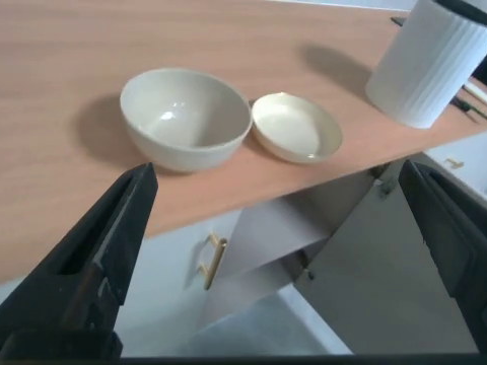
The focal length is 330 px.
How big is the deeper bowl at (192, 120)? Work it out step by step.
Real size: about 13.4 cm
Opposite edges: (124, 120), (253, 120)
Size in pixels = 253 - 124 = 129 px
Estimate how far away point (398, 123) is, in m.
0.605
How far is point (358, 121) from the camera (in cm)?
57.0
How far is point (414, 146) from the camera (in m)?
0.568
